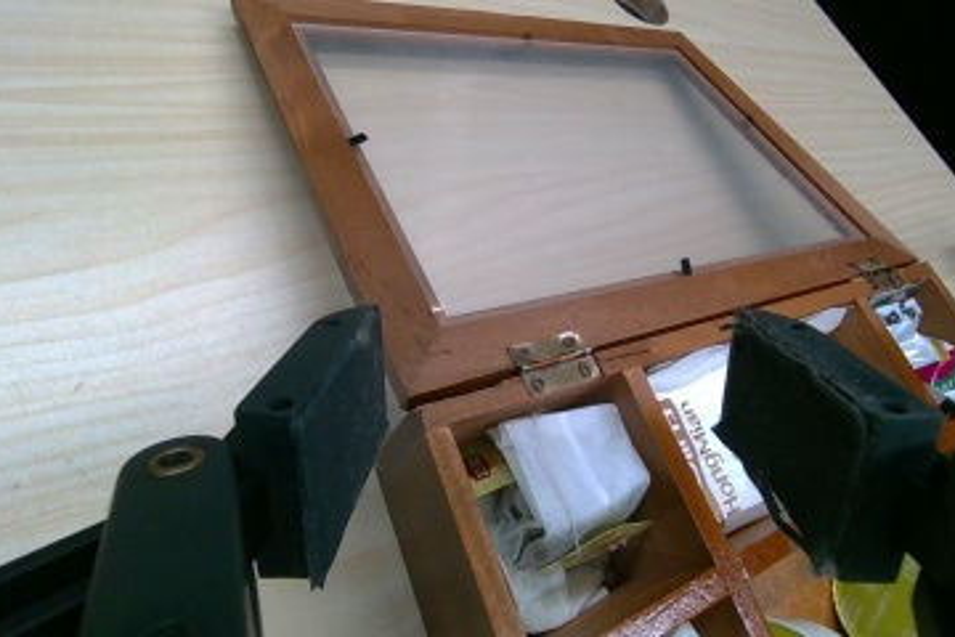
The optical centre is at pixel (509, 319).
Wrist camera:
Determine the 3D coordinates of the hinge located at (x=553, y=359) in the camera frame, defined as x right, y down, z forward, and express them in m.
[0.012, 0.011, 0.159]

